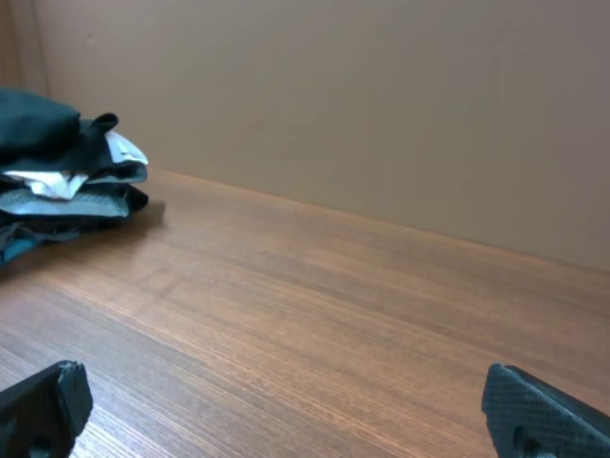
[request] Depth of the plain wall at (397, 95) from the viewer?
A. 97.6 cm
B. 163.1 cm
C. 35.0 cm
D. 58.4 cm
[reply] D
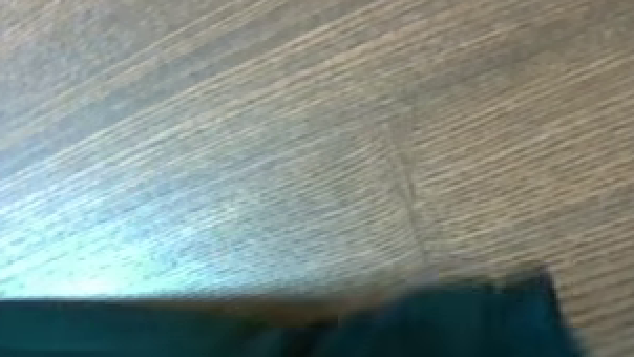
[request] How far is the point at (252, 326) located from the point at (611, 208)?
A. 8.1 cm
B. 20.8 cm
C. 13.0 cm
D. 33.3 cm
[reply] C
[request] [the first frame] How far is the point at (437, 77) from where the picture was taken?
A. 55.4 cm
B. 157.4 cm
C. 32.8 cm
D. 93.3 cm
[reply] A
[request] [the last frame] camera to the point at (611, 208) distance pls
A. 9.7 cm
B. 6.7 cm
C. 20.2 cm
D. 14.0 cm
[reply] C
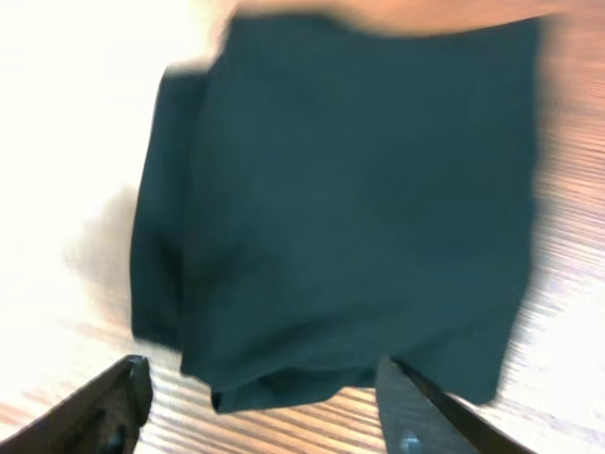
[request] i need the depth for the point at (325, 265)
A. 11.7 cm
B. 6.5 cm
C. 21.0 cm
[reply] C
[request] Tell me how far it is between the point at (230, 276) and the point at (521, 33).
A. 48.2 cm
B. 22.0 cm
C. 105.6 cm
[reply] B
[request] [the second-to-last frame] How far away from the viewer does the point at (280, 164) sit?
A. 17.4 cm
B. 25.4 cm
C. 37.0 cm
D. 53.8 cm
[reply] B
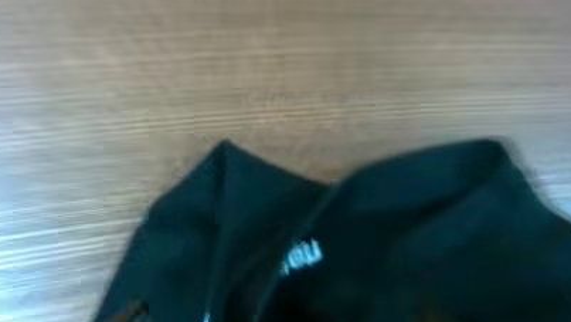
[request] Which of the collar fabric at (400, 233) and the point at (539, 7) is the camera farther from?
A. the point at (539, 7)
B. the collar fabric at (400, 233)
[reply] A
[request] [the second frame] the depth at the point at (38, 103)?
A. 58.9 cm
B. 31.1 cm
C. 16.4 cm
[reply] B
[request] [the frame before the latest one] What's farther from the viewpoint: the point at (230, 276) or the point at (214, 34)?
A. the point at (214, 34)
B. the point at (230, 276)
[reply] A
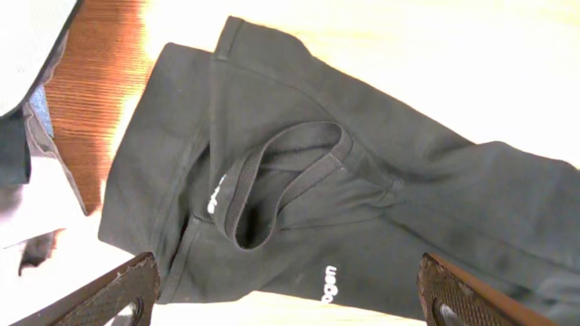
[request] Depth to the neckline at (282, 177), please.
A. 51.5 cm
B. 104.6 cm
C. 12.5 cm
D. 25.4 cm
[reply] D
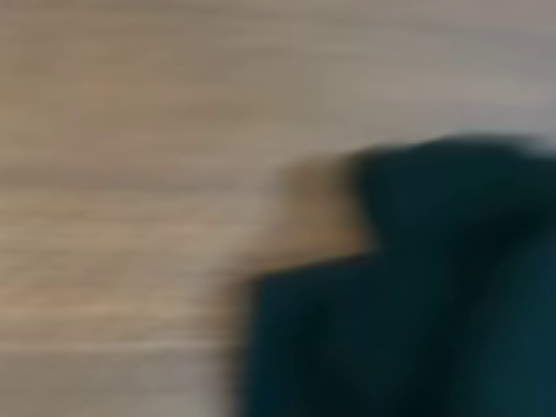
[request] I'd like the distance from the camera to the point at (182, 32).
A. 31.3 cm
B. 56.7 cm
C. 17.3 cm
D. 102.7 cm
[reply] A
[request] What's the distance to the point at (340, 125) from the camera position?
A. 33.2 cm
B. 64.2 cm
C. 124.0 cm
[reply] A
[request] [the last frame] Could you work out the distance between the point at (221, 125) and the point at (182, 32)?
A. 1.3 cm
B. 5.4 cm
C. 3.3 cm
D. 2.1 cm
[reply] C
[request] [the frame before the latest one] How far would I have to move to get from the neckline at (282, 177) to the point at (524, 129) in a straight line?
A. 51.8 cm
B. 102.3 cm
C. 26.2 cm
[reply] C
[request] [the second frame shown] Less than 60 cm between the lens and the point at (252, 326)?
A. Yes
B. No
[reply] A
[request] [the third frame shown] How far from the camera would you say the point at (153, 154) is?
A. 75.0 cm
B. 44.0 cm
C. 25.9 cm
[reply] C
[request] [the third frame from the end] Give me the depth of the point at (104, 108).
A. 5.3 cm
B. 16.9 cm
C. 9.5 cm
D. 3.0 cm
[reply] B
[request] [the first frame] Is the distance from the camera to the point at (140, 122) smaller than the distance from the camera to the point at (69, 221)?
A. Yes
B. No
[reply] B
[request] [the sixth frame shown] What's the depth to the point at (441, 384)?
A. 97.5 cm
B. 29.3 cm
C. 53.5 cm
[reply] B
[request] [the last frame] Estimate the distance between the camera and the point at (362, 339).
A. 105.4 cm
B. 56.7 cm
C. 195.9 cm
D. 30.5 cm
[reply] D
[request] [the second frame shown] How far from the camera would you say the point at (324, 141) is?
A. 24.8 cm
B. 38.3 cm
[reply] A
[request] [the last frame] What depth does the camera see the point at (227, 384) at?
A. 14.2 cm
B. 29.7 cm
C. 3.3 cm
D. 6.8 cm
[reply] B
